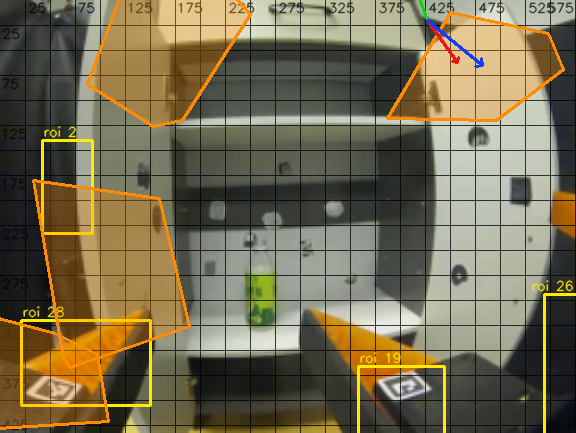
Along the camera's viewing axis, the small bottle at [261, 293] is 56.1 centimeters out.
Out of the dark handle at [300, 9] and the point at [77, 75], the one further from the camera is the point at [77, 75].
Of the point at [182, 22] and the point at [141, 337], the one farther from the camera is the point at [182, 22].
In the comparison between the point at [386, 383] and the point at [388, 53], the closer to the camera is the point at [386, 383].
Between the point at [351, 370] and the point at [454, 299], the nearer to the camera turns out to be the point at [351, 370].
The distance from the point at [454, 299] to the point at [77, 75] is 110.4 centimeters.
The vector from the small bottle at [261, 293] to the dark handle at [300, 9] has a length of 60.3 centimeters.
